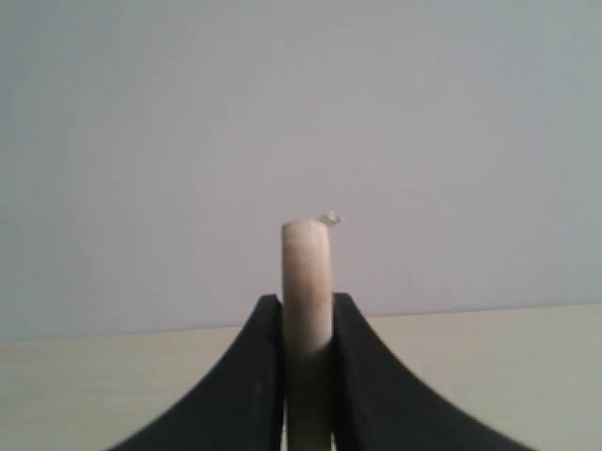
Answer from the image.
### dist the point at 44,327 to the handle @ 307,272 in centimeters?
about 55.3 centimetres

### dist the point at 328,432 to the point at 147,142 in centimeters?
about 41.6 centimetres

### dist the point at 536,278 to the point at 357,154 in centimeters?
about 24.9 centimetres

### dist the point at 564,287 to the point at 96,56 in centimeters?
about 54.5 centimetres

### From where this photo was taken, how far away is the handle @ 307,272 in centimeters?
about 9.2 centimetres

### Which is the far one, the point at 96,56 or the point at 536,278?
the point at 536,278

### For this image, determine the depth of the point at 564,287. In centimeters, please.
about 52.4 centimetres

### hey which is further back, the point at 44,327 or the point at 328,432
the point at 44,327

